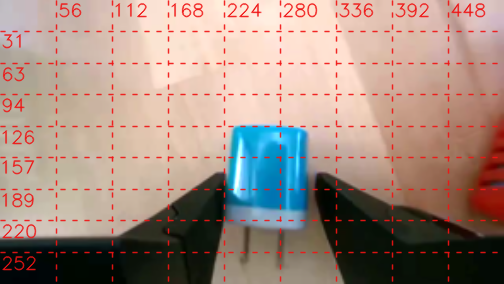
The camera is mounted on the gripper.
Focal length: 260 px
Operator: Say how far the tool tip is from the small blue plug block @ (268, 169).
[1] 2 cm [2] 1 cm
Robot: 1
